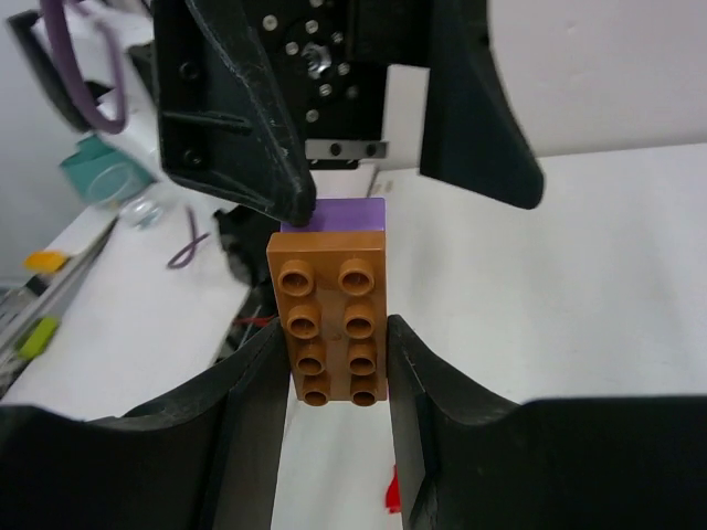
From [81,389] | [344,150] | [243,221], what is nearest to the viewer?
[344,150]

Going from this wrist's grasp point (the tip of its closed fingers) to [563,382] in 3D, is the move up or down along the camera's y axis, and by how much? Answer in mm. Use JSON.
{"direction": "down", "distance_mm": 81}

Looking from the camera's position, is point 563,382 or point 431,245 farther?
point 431,245

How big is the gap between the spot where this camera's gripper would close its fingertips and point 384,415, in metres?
0.278

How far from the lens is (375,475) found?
363 mm

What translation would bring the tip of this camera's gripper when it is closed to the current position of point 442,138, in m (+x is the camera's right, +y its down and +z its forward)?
(0.046, -0.080, 0.055)

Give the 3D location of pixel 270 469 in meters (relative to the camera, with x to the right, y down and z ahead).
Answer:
(-0.021, 0.048, 0.104)

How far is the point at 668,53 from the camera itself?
50.6 centimetres

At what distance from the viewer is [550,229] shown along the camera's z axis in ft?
1.697

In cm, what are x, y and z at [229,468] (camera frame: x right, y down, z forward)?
(-2.1, 3.4, 7.2)

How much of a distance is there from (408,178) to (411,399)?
61.8 centimetres

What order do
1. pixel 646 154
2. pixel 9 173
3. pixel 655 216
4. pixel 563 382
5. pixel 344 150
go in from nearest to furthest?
pixel 344 150 → pixel 563 382 → pixel 655 216 → pixel 646 154 → pixel 9 173

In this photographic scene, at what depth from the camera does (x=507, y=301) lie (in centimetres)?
45.7

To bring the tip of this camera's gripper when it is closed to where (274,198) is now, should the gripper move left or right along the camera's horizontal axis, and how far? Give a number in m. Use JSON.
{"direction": "left", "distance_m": 0.018}

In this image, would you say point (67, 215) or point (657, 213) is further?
point (67, 215)

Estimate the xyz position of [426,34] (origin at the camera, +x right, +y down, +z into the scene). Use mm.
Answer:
(33, -109, 203)

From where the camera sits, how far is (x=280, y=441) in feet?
0.387

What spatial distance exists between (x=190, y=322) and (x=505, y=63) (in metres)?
0.525

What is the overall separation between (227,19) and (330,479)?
1.151 feet

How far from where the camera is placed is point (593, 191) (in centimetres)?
54.6

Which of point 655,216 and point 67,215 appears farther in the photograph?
point 67,215

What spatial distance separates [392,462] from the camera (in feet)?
1.206

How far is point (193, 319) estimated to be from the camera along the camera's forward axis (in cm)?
56.2

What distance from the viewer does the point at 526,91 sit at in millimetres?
575

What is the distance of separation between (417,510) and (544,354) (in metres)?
0.367

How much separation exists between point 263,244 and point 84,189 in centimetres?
57.8

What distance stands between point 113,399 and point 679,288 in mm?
611
